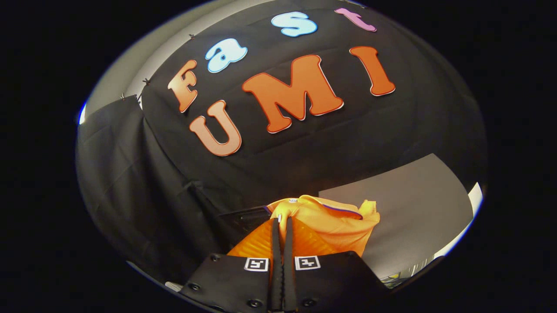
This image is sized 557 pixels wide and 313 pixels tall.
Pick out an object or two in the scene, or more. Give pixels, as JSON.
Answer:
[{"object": "orange garment", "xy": [331, 221]}, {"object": "grey panel", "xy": [417, 209]}]

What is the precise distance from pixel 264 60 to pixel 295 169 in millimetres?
667

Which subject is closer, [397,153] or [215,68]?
[215,68]

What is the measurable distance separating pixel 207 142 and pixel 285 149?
0.473 meters

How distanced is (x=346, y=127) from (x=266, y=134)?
0.393 meters

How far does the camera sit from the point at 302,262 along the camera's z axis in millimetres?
62

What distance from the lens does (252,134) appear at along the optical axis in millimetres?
693

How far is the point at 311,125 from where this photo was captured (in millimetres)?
629

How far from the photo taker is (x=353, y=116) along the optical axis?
0.569 meters

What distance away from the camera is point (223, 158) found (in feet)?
2.636

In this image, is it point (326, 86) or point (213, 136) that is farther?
point (213, 136)

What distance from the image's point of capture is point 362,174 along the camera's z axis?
0.737m

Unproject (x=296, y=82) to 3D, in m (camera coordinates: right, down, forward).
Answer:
(0.059, -0.377, 0.519)

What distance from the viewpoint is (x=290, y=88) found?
21.19 inches

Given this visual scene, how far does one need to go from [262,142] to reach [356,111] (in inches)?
19.58

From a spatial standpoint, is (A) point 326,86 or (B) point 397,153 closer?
(A) point 326,86

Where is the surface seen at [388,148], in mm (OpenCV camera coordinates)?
(597, -64, 621)

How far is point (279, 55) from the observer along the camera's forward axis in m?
0.449
